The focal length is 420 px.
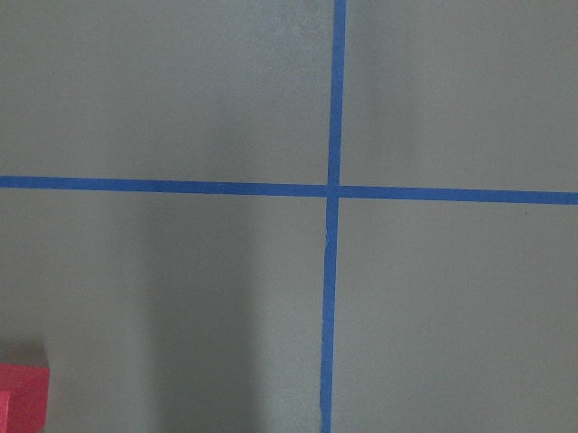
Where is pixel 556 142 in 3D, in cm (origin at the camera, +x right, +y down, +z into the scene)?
(22.7, -6.2, 35.2)

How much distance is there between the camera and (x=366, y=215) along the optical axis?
0.354m

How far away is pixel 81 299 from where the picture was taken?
355mm

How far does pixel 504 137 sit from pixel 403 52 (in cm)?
11.2

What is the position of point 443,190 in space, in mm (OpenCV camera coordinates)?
(131, -20, 353)

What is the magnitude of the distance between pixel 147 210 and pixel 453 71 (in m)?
0.285

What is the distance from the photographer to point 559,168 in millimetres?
352

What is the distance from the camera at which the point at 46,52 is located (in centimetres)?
35.3

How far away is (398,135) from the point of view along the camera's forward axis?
0.353 m

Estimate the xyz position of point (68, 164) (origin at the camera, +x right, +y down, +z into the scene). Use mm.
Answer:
(-188, -43, 354)

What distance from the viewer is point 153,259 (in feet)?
1.164

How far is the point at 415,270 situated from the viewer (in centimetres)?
35.4

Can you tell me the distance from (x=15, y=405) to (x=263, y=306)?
0.202m

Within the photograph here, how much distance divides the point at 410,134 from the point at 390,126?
0.060 feet

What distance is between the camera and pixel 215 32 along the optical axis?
35.3 cm

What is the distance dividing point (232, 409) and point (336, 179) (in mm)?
215

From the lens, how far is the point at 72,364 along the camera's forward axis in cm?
35.6

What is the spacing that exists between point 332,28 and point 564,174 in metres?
0.233
